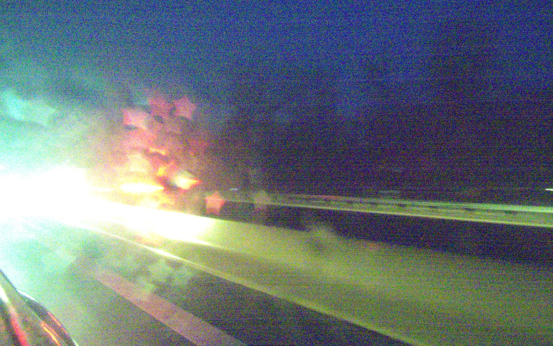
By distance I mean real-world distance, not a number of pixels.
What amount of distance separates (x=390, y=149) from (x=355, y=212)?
126ft

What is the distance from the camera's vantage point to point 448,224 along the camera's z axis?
371 centimetres

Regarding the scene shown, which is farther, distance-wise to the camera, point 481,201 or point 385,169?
point 385,169

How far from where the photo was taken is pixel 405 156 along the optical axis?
3980cm

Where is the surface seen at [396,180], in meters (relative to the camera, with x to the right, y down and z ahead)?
(17.13, 1.14, 39.57)

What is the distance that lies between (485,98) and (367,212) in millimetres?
21962

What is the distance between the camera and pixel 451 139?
2486 centimetres

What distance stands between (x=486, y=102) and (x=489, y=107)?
1.51 feet

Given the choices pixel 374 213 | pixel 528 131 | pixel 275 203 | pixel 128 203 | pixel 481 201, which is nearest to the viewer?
pixel 374 213

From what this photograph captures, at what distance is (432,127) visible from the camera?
25594 mm

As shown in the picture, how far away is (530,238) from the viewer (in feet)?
9.91

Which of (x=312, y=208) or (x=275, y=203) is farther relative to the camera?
(x=275, y=203)

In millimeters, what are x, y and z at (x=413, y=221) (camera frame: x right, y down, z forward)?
(2065, 697, 4197)

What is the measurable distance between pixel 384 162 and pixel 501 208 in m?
23.5

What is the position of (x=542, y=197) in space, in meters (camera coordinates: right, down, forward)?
(21.07, 1.97, 22.44)

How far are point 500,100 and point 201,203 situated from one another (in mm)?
22654

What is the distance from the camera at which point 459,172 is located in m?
27.7

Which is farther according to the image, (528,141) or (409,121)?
(528,141)

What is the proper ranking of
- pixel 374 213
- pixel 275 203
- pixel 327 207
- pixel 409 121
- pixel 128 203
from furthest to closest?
1. pixel 409 121
2. pixel 128 203
3. pixel 275 203
4. pixel 327 207
5. pixel 374 213

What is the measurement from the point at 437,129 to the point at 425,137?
1.13 metres

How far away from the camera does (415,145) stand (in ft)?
87.2

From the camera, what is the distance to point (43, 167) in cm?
391

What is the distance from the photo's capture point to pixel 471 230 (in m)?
3.58
